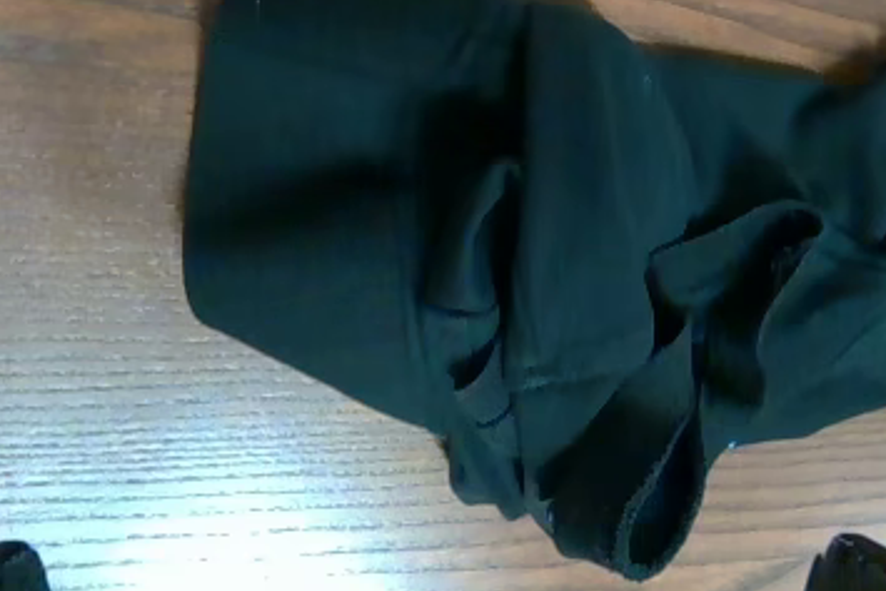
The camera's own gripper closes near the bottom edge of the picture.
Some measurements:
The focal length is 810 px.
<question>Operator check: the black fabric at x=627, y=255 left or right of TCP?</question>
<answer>Right.</answer>
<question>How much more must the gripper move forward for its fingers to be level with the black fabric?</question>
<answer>Roughly 4.9 inches.</answer>
